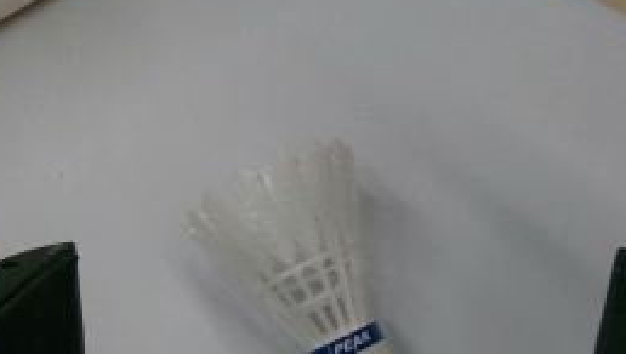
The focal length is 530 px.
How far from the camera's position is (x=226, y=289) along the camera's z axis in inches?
7.76

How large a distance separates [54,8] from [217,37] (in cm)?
10.5

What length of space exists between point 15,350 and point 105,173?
0.579 feet

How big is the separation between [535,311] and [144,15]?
23.9cm

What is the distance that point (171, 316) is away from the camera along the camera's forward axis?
193 millimetres

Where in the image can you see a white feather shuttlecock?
[319,282]

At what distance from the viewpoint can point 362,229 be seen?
0.205 meters

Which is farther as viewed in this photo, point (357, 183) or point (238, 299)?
point (357, 183)

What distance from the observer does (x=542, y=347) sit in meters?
0.174

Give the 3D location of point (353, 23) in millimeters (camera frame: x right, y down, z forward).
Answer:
(19, -75, 266)

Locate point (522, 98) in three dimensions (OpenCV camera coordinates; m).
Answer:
(0.088, -0.033, 0.230)

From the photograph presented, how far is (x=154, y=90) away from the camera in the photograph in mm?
257

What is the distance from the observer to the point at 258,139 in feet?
0.767

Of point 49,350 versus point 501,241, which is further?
point 501,241

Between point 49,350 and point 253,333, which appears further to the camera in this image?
point 253,333

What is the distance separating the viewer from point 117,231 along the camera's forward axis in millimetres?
216

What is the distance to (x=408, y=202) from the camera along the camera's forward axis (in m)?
0.209

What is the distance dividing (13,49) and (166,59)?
0.093 metres
